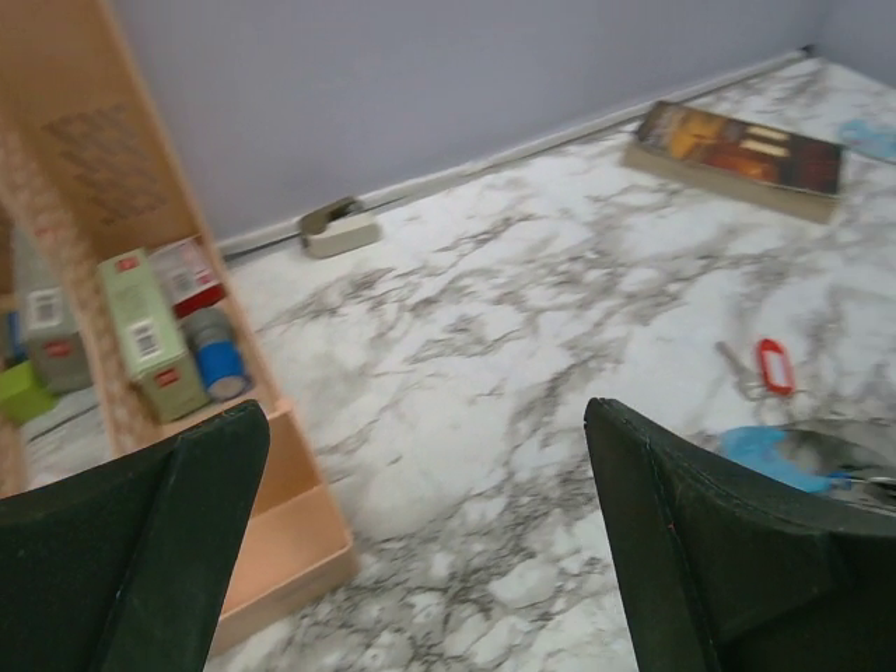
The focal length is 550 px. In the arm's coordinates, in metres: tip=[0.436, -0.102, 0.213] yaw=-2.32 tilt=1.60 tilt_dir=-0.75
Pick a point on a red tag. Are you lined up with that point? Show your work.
Red tag: at (776, 367)
Going straight down, the gripper lands at: (438, 617)
Offset right in the image: about 0.246 m
Offset up in the image: about 0.164 m
Image right, in the arm's axes = (cos(yaw), sin(yaw)) = (cos(-2.32), sin(-2.32)) = (-0.681, -0.732)
Image up, in the arm's axes = (-sin(yaw), cos(yaw)) = (0.732, -0.681)
Move = offset right * image right + offset up * image up = 0.246 * (-0.681, -0.732) + 0.164 * (0.732, -0.681) = (-0.047, -0.292) m
Target = tip + move = (0.436, -0.102) + (-0.047, -0.292) = (0.389, -0.394) m
Distance to move = sqrt((-0.047)^2 + (-0.292)^2) = 0.296 m
Lined up (within 0.02 m)? 0.296 >= 0.02, so no
